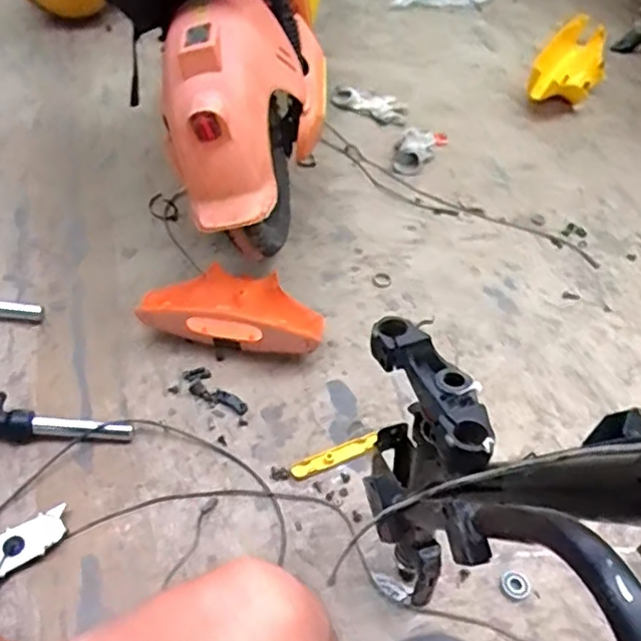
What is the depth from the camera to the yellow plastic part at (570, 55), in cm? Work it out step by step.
Edges: (602, 24), (539, 102)
Actual span across the line of sight ≈ 22.9 cm
Span in pixels = √((602 - 539)² + (102 - 24)²) = 100 px
Focal length ≈ 620 px
Depth = focal length × actual span / span in pixels = 620 × 22.9 / 100 = 142.0 cm
